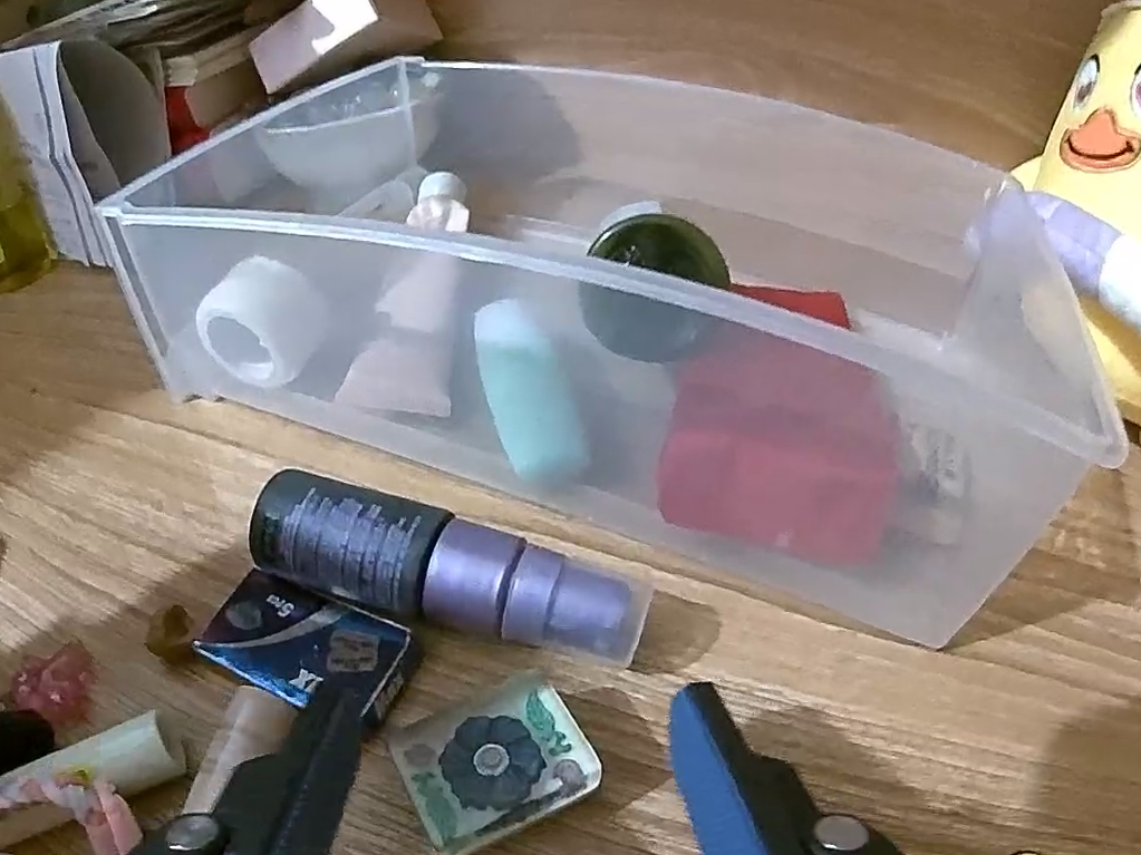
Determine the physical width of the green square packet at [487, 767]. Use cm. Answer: 3.4 centimetres.
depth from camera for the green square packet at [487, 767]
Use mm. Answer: 122 millimetres.
